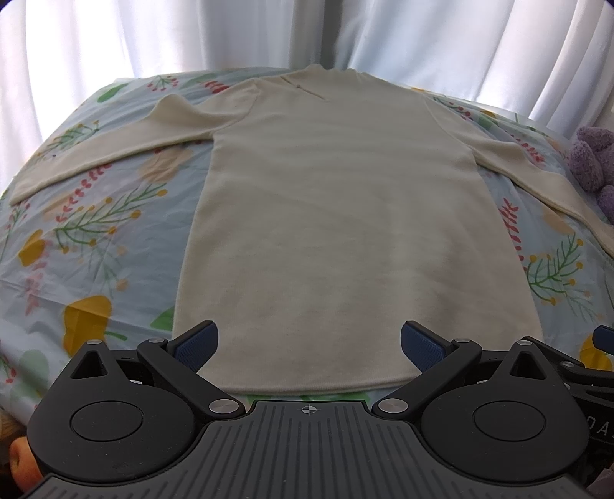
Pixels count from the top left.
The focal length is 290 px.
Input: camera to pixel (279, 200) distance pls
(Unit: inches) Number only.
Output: 11.8
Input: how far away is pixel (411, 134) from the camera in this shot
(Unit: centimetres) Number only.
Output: 39.2
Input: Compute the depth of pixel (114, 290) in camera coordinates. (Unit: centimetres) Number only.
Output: 23.5
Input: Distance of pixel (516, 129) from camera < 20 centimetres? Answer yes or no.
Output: no
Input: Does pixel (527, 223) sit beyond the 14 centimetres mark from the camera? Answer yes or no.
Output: yes
